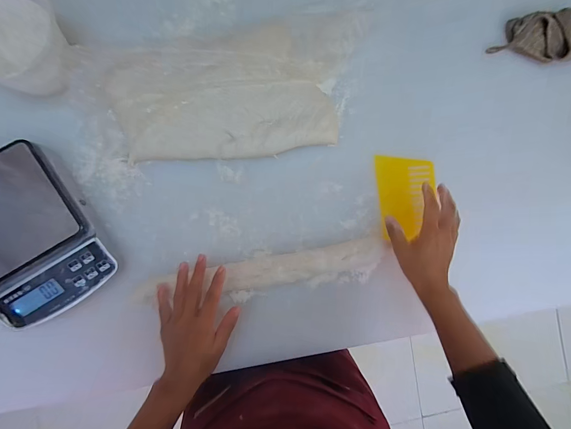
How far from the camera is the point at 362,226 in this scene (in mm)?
460

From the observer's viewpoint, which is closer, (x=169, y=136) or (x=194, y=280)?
(x=194, y=280)

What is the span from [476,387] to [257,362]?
0.894ft

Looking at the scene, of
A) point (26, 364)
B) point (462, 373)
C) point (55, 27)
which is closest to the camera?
point (462, 373)

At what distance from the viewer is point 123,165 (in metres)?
0.426

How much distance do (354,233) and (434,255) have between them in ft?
0.405

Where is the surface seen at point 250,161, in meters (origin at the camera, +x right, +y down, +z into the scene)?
(-0.056, -0.084, 0.440)

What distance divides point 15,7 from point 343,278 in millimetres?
599

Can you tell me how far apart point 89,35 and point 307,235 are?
16.65 inches

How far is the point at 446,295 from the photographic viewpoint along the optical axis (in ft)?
1.170

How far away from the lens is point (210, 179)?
0.437 metres

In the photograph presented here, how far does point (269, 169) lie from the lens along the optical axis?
0.440 m

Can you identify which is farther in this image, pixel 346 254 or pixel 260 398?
pixel 346 254

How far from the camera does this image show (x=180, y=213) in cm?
43.0

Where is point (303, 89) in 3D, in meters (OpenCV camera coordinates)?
(0.028, -0.195, 0.433)

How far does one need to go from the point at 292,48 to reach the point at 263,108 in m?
0.099

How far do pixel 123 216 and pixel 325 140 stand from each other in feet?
1.098

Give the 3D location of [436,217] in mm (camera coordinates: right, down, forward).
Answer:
(204, 4, 376)

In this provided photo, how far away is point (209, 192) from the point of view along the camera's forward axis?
43.6cm

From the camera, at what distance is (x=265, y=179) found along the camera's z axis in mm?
440

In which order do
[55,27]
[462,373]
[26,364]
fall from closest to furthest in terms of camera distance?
[462,373]
[55,27]
[26,364]

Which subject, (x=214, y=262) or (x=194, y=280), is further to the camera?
(x=214, y=262)
